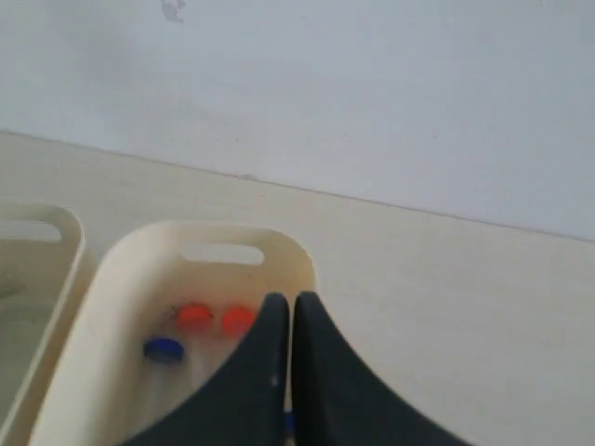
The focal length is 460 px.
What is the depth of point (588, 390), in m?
0.45
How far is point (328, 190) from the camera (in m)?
0.64
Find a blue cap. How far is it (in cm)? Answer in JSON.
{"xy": [163, 348], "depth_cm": 45.0}
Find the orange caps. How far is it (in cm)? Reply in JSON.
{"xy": [193, 316], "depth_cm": 48.1}
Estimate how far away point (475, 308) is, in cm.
51.4
